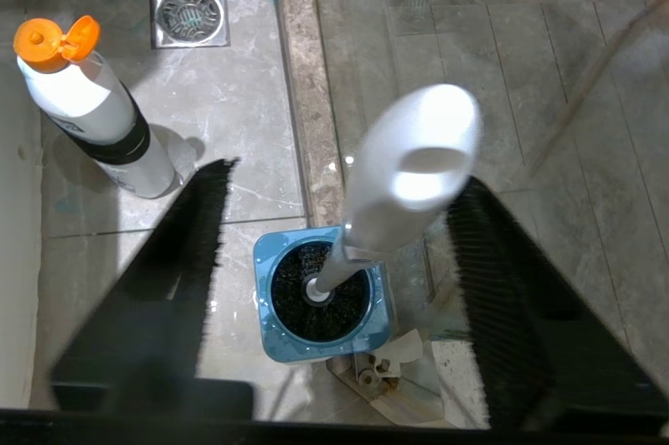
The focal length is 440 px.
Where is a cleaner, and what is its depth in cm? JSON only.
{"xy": [80, 94], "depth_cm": 30.6}
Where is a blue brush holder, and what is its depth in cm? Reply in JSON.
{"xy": [288, 347], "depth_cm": 33.3}
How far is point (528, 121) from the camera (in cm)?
57.5
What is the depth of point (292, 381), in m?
0.48
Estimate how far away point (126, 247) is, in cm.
51.1
